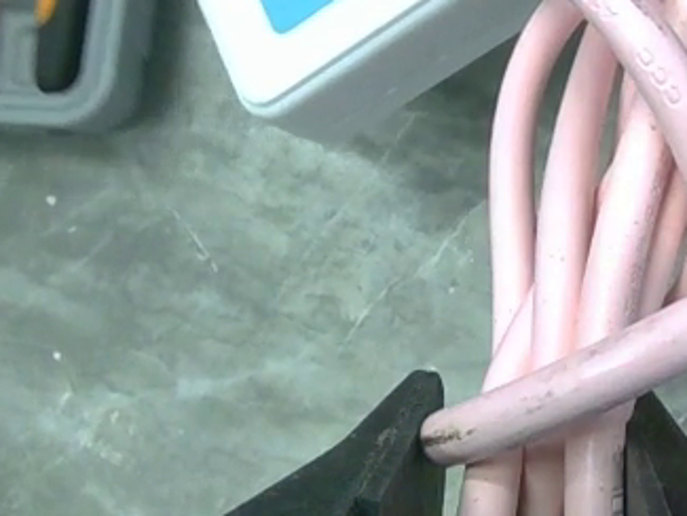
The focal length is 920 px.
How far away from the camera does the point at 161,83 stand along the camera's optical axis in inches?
11.10

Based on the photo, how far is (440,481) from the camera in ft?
0.40

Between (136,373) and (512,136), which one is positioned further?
(136,373)

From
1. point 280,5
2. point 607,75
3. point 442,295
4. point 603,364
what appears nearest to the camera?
point 603,364

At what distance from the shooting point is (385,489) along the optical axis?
95 mm

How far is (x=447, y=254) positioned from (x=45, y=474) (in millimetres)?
128

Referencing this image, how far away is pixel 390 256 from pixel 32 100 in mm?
106

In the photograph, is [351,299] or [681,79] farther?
[351,299]

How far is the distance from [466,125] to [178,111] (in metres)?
0.08

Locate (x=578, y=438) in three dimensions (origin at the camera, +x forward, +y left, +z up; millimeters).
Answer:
(115, -30, -23)

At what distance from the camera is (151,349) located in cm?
27.2

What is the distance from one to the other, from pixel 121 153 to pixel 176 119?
0.74 inches

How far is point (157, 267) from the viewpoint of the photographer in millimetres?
275

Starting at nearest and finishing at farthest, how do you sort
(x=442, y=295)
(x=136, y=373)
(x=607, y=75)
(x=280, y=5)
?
(x=607, y=75), (x=280, y=5), (x=442, y=295), (x=136, y=373)

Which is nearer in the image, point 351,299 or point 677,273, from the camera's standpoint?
point 677,273

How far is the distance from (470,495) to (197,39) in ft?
0.64

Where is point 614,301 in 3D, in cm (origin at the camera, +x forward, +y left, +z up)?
(11.5, -3.5, -0.6)

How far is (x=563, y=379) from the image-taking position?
0.11m

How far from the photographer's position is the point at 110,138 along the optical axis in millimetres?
285

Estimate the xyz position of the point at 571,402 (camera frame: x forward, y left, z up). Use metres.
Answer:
(0.107, -0.027, -0.017)

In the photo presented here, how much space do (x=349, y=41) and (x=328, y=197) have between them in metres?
0.09

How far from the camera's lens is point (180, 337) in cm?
27.0

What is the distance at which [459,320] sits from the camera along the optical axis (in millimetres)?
243
